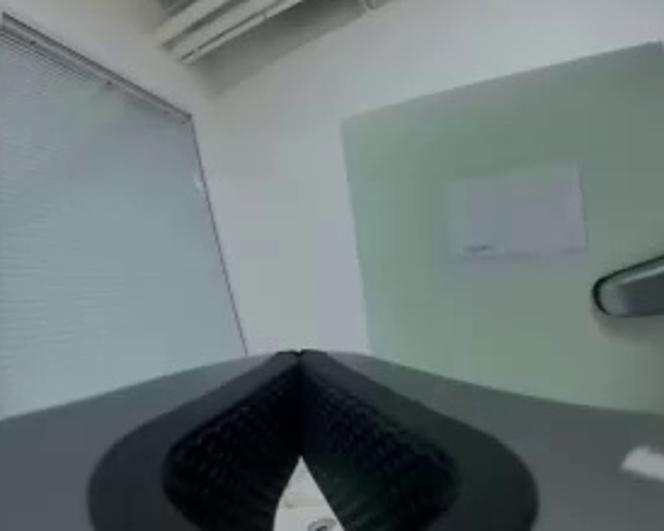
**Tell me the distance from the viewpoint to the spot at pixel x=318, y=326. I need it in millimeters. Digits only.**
2000

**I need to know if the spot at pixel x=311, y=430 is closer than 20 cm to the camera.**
Yes.

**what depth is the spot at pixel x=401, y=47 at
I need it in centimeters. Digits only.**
184.7

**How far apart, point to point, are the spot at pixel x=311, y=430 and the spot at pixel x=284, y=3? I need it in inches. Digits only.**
90.6

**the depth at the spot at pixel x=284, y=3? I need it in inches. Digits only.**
69.7

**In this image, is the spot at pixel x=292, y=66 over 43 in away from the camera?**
Yes.

